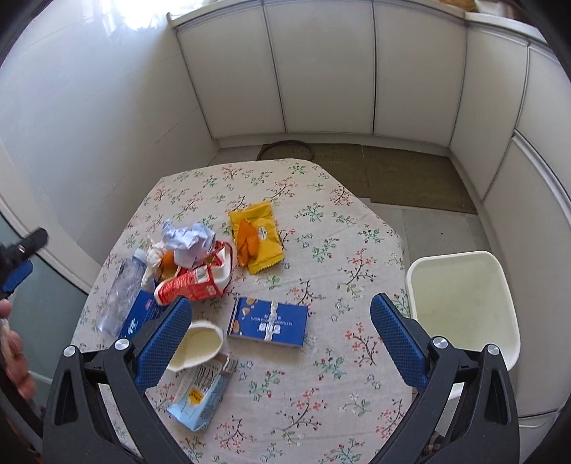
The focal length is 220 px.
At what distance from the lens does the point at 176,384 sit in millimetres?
236

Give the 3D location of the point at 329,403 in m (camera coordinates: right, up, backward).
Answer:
(0.059, -0.202, -0.205)

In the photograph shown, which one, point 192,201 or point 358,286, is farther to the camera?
point 192,201

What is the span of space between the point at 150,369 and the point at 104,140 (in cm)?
71.7

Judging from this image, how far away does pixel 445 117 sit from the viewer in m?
0.66

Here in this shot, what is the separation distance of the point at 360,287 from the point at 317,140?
0.87 metres

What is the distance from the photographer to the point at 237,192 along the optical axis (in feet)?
1.47

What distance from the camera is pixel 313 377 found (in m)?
0.23

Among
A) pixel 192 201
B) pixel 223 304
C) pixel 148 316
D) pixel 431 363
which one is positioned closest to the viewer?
pixel 431 363

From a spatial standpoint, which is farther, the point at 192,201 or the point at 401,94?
the point at 401,94

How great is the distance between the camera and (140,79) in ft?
1.68

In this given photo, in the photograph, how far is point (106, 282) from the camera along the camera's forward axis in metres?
0.36

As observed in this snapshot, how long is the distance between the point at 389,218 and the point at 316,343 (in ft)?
1.87

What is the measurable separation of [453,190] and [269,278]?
888 mm

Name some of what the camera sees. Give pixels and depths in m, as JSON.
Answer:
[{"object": "littered table", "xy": [321, 375], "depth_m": 0.231}]

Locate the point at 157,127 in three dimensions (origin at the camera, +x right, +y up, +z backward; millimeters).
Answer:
(-470, 413, -669)

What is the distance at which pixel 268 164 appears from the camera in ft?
1.61

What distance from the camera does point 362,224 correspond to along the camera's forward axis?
0.37m
